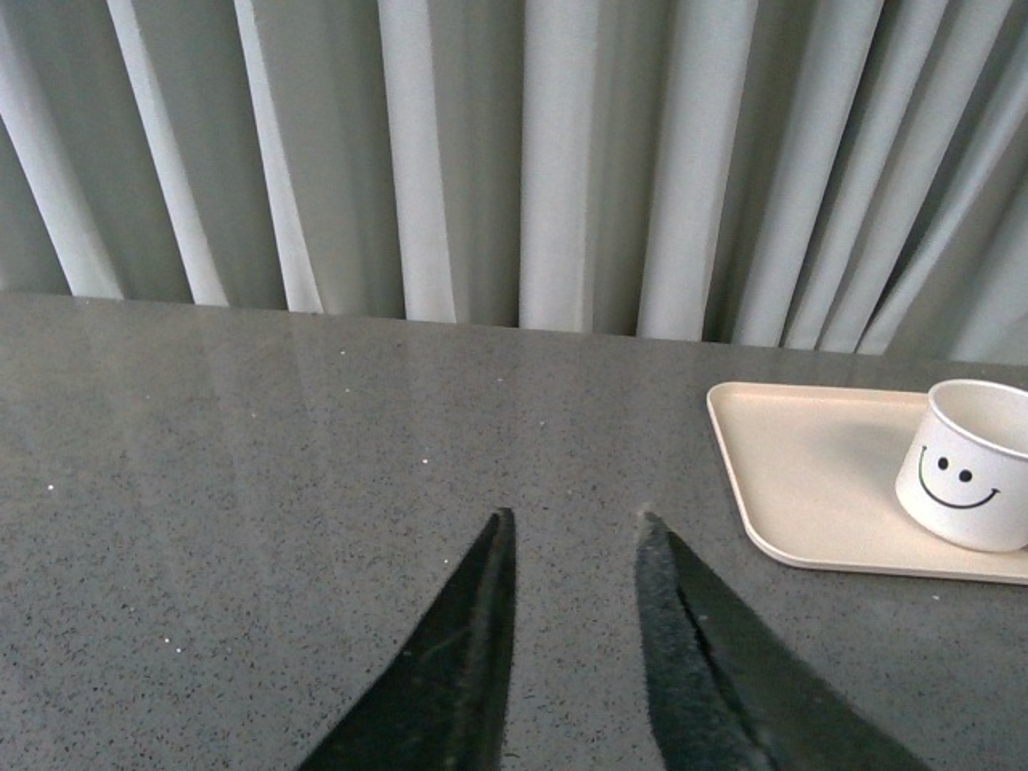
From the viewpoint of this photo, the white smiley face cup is 40.6 cm away.
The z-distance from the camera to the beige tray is 50.0 cm.
